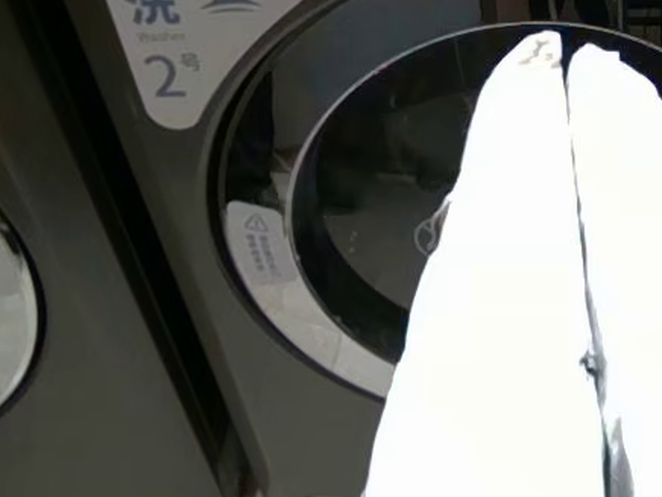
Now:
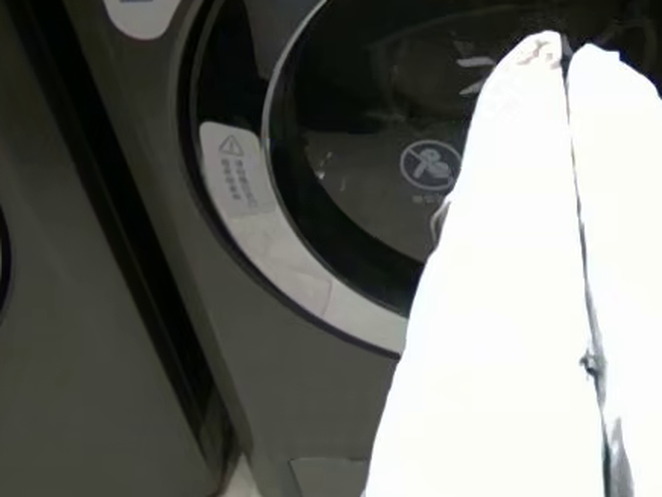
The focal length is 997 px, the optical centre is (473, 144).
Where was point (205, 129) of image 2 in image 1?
[232, 208]
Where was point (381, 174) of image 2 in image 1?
[396, 247]
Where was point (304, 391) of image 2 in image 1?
[321, 439]
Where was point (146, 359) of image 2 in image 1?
[171, 408]
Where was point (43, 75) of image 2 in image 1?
[80, 155]
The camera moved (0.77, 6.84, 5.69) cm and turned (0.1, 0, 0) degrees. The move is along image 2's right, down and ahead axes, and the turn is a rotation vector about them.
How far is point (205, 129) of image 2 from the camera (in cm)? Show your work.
Match in image 1: (232, 208)
Lens distortion: small
Without the rotation = (232, 208) rotated by (-0.1, 0, 0) degrees = (232, 210)
Disparity in y = 210 - 129 = 81 px
Pixels from centre = 210 - 144 = 66 px
Depth = (focal length * move down - pixels from centre * move ahead) / disparity = (997 * 6.84 - 66 * 5.69) / 81 = (6819.48 - 375.54) / 81 = 6443.94 / 81 = 79.6 cm
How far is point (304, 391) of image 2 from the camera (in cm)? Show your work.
Match in image 1: (321, 439)
Lens distortion: small
Without the rotation = (321, 439) rotated by (-0.1, 0, 0) degrees = (321, 441)
Disparity in y = 441 - 391 = 50 px
Pixels from centre = 441 - 144 = 297 px
Depth = (focal length * move down - pixels from centre * move ahead) / disparity = (997 * 6.84 - 297 * 5.69) / 50 = (6819.48 - 1689.93) / 50 = 5129.55 / 50 = 102.6 cm
